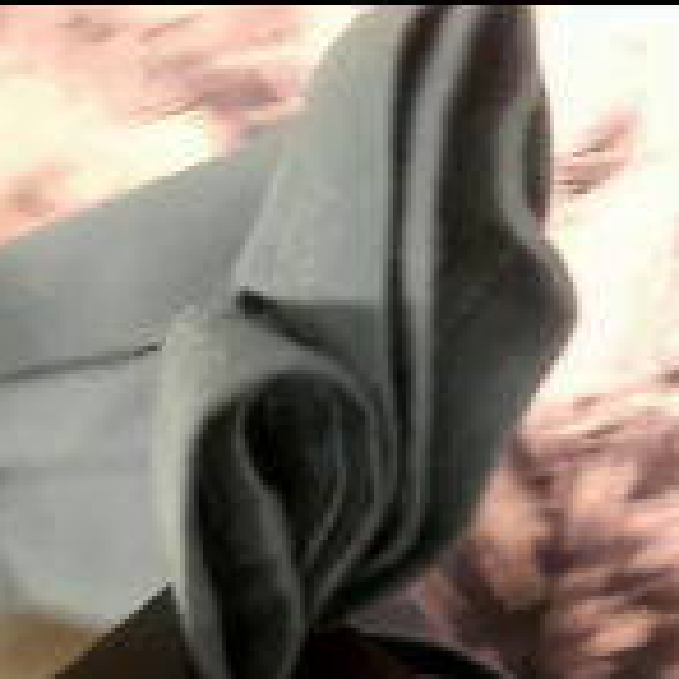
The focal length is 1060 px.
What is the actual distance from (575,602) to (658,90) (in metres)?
0.14

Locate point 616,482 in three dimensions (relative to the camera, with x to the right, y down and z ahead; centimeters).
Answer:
(6.9, 3.6, 27.3)

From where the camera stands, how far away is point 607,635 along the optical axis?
289mm

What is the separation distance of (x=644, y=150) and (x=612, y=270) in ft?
0.09

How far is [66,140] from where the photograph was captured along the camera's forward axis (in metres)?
0.39

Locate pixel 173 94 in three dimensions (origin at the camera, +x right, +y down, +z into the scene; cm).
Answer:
(-5.3, -7.8, 34.4)

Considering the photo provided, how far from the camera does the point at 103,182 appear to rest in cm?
38.2

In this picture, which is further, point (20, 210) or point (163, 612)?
point (20, 210)

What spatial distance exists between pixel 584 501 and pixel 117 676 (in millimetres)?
191

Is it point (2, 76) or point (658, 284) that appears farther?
point (2, 76)

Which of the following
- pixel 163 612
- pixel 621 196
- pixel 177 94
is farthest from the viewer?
pixel 177 94

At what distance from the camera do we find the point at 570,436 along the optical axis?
0.28 meters

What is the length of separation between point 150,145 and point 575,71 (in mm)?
158

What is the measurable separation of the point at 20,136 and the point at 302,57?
0.16m

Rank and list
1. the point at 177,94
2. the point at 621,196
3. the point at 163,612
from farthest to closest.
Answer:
the point at 177,94 > the point at 621,196 > the point at 163,612

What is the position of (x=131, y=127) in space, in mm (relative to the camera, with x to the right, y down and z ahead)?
(-70, -72, 360)

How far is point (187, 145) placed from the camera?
34.4 centimetres

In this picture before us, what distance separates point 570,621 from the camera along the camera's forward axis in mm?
296

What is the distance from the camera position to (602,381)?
26.7cm

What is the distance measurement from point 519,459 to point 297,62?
0.413 ft

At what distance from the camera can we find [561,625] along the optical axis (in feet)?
0.98

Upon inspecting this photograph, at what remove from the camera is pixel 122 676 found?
112 mm
